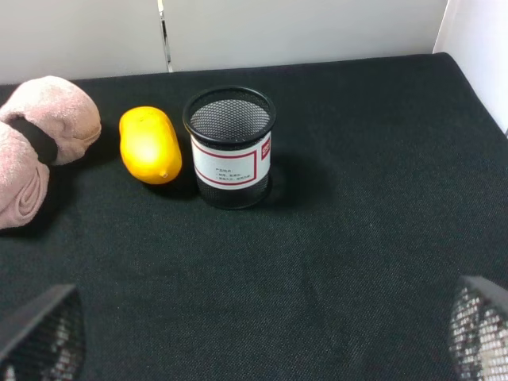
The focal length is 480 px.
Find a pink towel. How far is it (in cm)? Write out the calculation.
Position in the image: (24, 176)
Endpoints: (24, 138), (24, 224)
Apparent size = 224 - 138 = 86 px
Physical size ≈ 8.4 cm
Distance from the camera = focal length × physical size / apparent size = 480 × 8.4 / 86 = 46.9 cm
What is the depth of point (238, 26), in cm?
67.7
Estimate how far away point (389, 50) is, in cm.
73.7
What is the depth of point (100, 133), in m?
0.58
